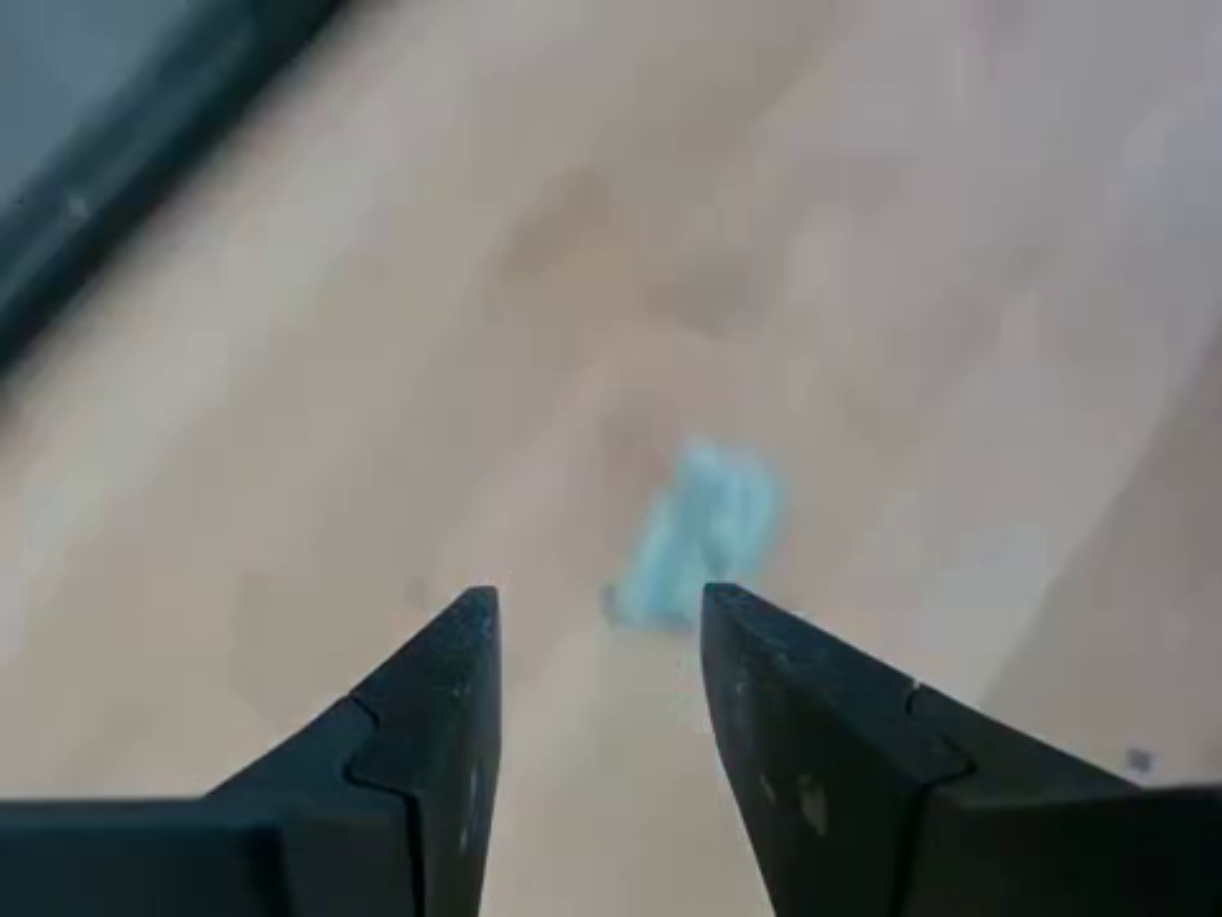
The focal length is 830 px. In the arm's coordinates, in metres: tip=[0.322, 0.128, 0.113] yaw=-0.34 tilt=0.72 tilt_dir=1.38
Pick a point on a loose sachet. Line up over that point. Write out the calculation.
Loose sachet: pixel (696, 533)
Where the gripper would land: (617, 699)
Offset right in the image ≈ 0.023 m
Offset up in the image ≈ 0.045 m
Image right, in the arm's axes = (cos(yaw), sin(yaw)) = (cos(-0.34), sin(-0.34)) = (0.943, -0.333)
Image up, in the arm's axes = (-sin(yaw), cos(yaw)) = (0.333, 0.943)
Move = offset right * image right + offset up * image up = 0.023 * (0.943, -0.333) + 0.045 * (0.333, 0.943) = (0.037, 0.035) m
New position = tip + move = (0.322, 0.128) + (0.037, 0.035) = (0.359, 0.163) m
Distance to move = sqrt(0.037^2 + 0.035^2) = 0.051 m
Already lined up (within 0.02 m)? 0.051 >= 0.02, so no
